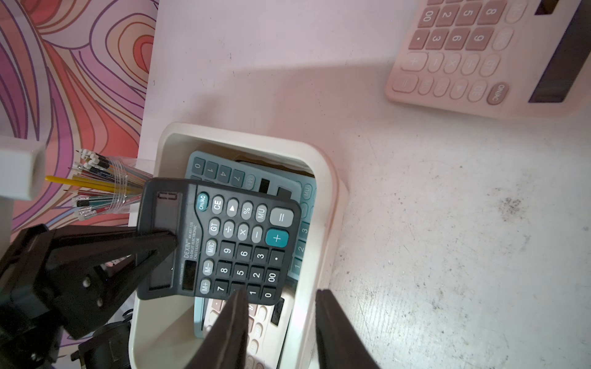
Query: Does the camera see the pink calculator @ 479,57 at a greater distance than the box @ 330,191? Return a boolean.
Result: True
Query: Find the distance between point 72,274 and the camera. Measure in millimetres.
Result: It's 149 millimetres away.
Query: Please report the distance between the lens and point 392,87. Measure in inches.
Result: 9 inches from the camera.
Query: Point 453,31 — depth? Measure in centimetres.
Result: Looks like 20 centimetres.
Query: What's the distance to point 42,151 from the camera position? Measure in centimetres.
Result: 46 centimetres.
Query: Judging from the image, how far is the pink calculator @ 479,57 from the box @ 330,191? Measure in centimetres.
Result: About 19 centimetres, straight-line.
